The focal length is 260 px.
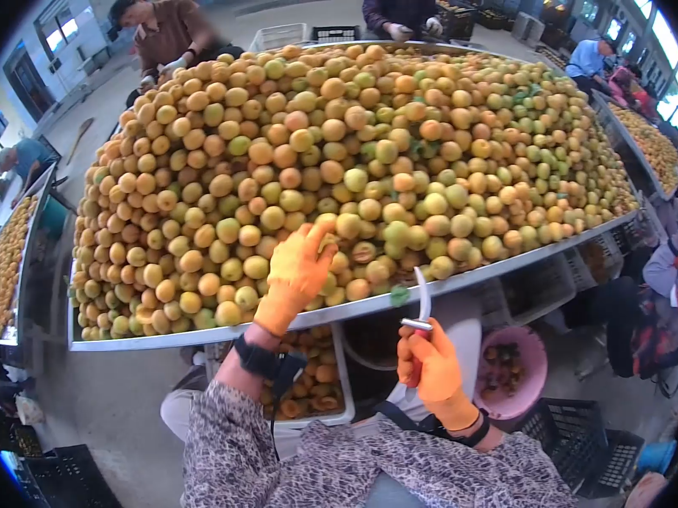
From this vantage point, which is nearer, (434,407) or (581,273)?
(434,407)

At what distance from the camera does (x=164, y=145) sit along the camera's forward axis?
15.64 inches

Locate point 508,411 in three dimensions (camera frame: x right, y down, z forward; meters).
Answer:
(0.567, 0.533, 0.614)

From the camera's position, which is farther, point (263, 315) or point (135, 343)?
point (135, 343)

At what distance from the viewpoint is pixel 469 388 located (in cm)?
43.0

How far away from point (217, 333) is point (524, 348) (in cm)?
94.6

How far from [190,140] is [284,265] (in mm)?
338

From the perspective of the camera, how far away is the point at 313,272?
336 mm

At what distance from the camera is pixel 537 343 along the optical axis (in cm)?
69.2

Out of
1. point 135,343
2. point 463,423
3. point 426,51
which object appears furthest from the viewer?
point 426,51

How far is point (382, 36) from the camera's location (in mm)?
868

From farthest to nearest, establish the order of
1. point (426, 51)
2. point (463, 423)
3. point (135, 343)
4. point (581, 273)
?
point (426, 51) > point (581, 273) > point (135, 343) > point (463, 423)

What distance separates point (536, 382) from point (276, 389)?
912 mm

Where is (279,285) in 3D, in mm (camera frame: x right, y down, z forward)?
(-76, 40, 327)

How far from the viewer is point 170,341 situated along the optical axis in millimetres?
403

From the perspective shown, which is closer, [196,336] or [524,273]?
[196,336]

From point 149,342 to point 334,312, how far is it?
39.0 centimetres

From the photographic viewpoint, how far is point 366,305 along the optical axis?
1.446 feet

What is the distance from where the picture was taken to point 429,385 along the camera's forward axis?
0.876 ft

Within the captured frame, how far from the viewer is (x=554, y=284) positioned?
66.0 centimetres

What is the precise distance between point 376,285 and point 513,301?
0.71 m

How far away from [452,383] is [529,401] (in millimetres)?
745

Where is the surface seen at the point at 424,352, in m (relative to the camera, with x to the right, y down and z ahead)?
(0.101, 0.117, 0.281)
